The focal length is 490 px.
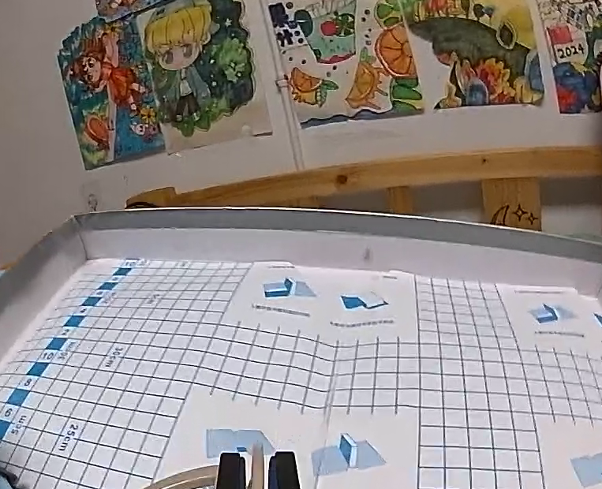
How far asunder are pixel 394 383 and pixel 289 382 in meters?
0.045

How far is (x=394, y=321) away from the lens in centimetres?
23.0

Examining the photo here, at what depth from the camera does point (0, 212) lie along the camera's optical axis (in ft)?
4.132

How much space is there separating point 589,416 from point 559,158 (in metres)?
0.824

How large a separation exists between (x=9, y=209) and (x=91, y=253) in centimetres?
119.1

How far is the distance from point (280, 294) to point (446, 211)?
76.0cm

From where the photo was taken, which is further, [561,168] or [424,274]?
[561,168]

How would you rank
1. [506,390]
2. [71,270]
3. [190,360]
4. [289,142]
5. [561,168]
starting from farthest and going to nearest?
[289,142] > [561,168] > [71,270] > [190,360] > [506,390]

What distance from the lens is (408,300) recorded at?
243 millimetres

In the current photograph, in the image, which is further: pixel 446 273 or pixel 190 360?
pixel 446 273

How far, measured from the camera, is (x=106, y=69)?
1.058 m

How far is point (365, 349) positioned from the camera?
0.215 meters

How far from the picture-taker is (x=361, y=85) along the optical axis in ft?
3.119

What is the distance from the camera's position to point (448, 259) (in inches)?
10.26

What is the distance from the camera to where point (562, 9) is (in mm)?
799

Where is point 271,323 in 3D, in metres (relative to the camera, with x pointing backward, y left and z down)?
(-0.233, 0.014, 0.038)

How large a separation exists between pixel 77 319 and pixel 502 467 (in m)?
0.225

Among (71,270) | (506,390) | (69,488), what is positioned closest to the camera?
(69,488)

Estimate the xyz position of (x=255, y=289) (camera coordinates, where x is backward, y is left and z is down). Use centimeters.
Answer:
(-25.8, 2.4, 2.4)

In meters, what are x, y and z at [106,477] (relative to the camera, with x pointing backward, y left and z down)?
(-0.162, 0.075, 0.089)

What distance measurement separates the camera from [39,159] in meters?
1.173

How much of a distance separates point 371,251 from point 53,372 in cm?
18.0

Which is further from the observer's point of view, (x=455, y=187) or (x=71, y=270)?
(x=455, y=187)
